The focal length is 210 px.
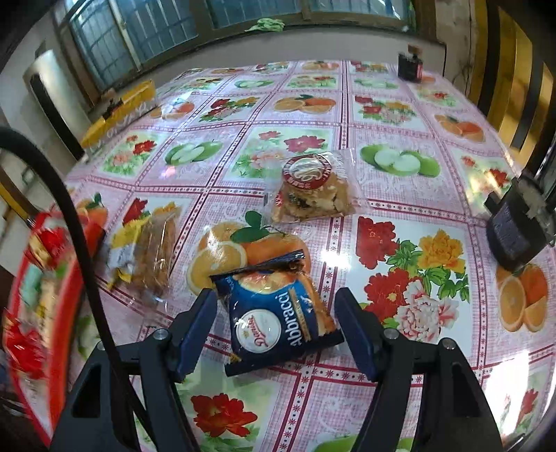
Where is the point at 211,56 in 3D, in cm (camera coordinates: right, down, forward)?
(-36.8, -102.8, 86.6)

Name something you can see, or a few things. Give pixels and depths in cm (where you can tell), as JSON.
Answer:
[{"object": "yellow-labelled biscuit pack", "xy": [146, 243], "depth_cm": 15.7}, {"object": "blue Abbracci packet", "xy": [278, 320], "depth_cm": 10.3}, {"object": "clear-wrapped pastry", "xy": [312, 188]}, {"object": "small dark jar", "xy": [409, 66]}]

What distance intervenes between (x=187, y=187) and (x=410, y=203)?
20.5cm

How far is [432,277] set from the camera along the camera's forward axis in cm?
11.1

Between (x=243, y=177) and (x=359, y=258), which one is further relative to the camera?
(x=243, y=177)

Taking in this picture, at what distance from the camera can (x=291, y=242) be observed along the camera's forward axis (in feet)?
0.480

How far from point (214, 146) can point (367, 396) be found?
0.272m

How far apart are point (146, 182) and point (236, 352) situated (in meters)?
0.226

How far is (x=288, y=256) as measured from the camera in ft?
0.405

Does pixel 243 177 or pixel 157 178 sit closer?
pixel 243 177

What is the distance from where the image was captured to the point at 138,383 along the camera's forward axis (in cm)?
10.4

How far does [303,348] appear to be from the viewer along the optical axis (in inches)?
3.73

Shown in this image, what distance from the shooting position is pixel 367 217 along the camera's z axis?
0.145 meters

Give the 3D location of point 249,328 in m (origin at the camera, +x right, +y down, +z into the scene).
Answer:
(-0.013, 0.048, 0.103)

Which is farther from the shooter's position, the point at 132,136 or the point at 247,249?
the point at 132,136

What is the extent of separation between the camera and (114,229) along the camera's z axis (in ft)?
0.631

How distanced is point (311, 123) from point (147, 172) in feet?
0.705

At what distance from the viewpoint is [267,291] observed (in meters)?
0.112
